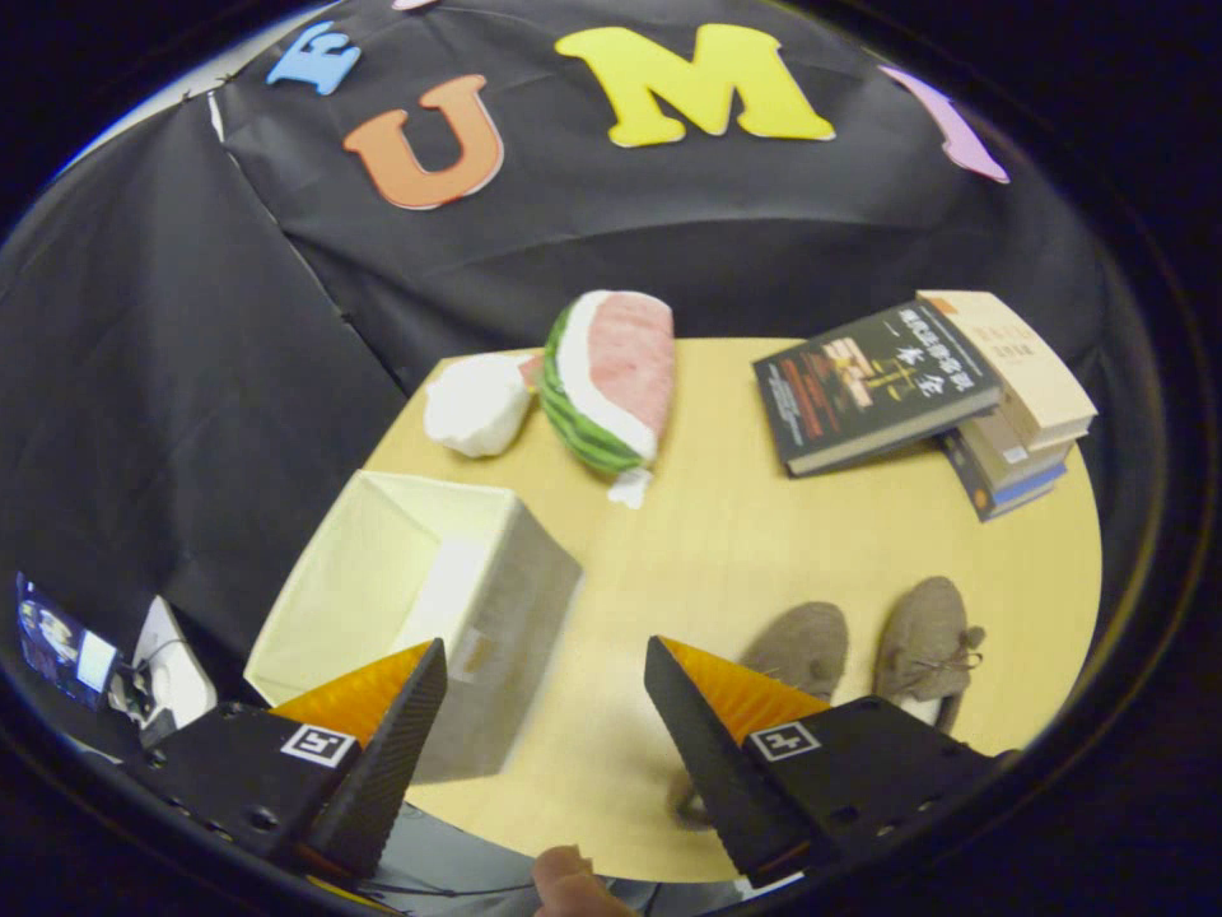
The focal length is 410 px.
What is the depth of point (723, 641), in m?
0.304
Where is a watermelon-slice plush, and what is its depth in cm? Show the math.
Pixel: (610, 348)
Edge pixels: (542, 365), (671, 394)
Size in pixels = √((671 - 542)² + (394 - 365)²) = 132 px
Physical size ≈ 14.6 cm
Distance from the camera = focal length · physical size / size in pixels = 410 · 14.6 / 132 = 45.3 cm
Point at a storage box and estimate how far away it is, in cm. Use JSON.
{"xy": [434, 562], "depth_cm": 46.0}
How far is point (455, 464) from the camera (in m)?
0.589
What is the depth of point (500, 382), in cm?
52.1
